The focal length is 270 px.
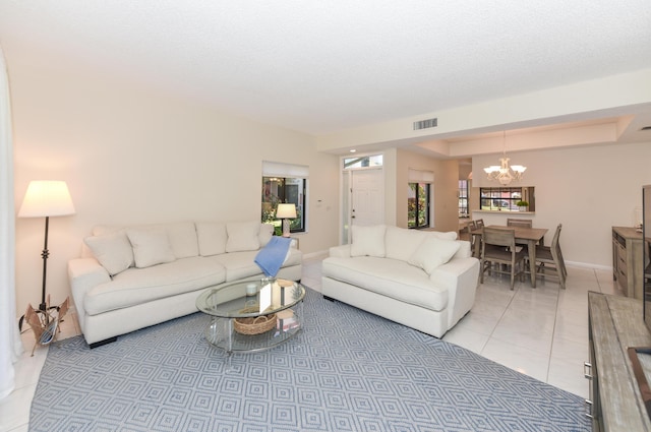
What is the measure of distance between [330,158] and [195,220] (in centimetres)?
325

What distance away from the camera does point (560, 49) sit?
2.34 metres

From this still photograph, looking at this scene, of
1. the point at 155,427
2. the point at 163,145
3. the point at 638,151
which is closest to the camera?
the point at 155,427

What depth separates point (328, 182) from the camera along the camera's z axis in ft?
20.3

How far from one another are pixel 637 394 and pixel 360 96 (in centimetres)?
341

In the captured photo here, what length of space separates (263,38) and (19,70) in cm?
267

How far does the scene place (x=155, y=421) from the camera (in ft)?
5.31

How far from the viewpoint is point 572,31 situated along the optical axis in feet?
6.86

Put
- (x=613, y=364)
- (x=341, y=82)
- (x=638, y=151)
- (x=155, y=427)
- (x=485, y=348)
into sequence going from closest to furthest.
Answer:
(x=613, y=364) < (x=155, y=427) < (x=485, y=348) < (x=341, y=82) < (x=638, y=151)

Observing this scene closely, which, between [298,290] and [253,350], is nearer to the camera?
[253,350]

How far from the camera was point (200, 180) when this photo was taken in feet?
13.6

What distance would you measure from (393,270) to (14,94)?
4.30m

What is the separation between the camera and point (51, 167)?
297 cm

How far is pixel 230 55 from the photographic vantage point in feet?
8.27

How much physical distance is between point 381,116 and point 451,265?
104 inches

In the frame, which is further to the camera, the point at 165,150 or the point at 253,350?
the point at 165,150

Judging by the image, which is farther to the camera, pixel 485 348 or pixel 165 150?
pixel 165 150

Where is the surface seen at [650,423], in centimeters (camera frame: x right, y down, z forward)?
(99, 63, 83)

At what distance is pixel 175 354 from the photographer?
2295 millimetres

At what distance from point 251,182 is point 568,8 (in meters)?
4.24

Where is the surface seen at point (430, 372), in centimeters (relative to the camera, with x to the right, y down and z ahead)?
(80, 120, 208)

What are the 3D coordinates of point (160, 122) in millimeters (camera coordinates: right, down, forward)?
(-2261, -1280, 3721)

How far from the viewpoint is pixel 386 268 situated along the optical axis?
3094 mm
